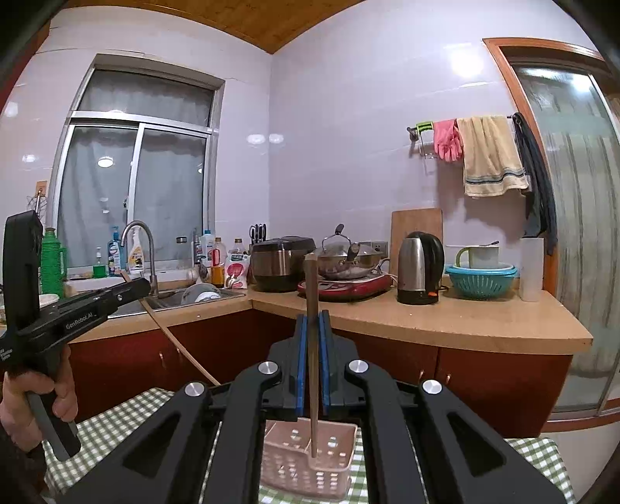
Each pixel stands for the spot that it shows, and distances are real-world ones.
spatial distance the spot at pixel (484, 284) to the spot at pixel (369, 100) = 1.13 m
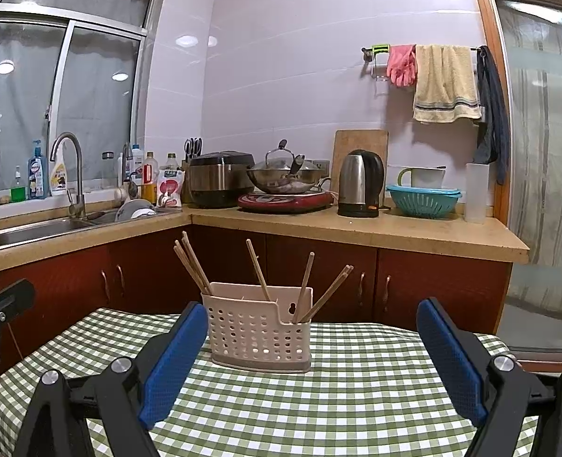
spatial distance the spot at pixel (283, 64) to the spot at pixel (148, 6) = 1.10 m
